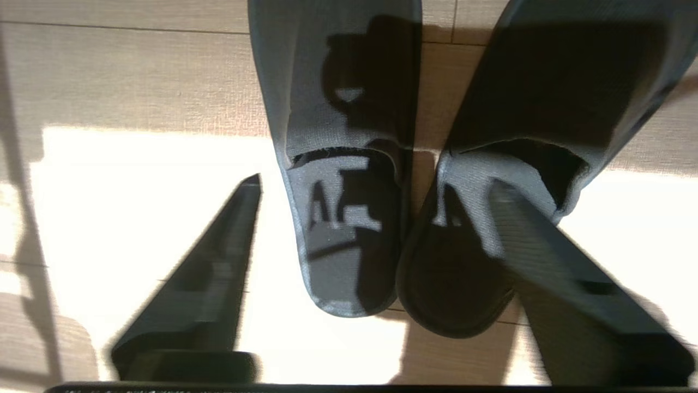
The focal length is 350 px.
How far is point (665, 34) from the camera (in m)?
0.188
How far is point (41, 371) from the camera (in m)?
0.318
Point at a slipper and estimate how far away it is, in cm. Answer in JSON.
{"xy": [585, 61], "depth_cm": 19.4}
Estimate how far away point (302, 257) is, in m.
0.251
